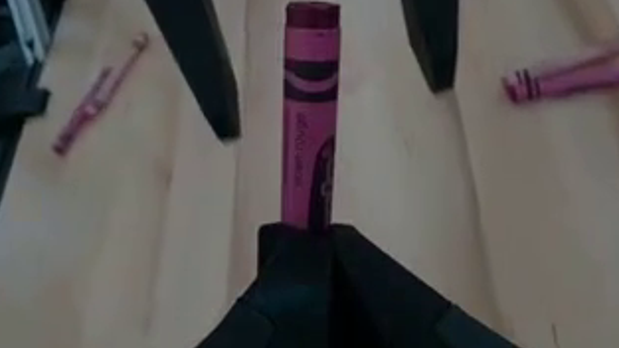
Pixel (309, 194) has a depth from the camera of 0.101 metres.
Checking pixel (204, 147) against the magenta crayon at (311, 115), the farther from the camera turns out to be pixel (204, 147).
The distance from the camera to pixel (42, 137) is 0.491 metres.
